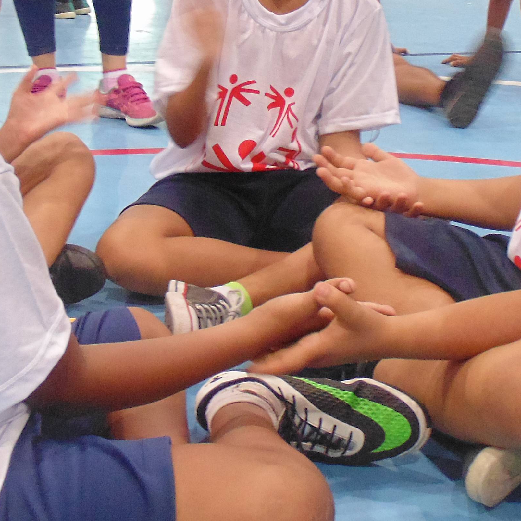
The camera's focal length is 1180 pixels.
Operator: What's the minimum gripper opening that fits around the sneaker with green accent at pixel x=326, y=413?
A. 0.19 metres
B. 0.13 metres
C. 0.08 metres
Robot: C
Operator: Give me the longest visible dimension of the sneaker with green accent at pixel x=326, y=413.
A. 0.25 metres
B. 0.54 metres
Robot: A
